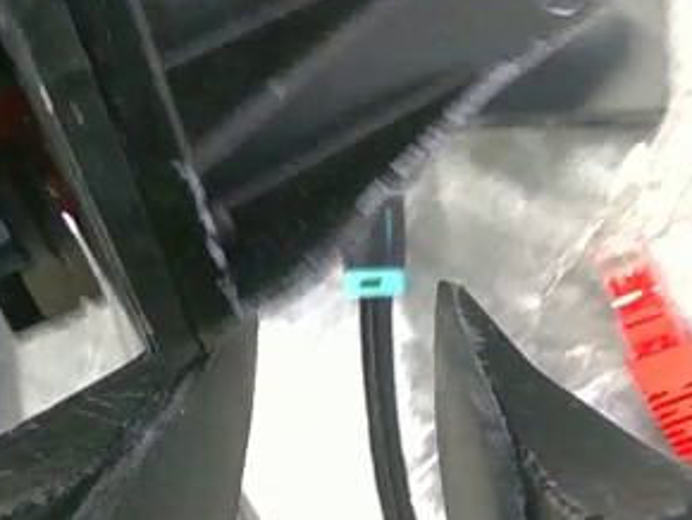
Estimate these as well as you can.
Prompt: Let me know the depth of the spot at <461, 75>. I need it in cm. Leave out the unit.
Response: 12.5

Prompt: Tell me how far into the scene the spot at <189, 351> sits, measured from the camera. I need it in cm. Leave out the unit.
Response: 10.1

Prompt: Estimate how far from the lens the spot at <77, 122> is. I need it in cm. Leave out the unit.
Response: 8.0

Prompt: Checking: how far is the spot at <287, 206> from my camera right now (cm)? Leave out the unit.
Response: 11.2

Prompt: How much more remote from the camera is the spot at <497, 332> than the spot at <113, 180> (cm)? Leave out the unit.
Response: 3.9

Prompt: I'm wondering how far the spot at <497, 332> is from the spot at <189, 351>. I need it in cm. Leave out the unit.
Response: 4.3

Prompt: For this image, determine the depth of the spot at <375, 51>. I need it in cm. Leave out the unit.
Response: 11.4

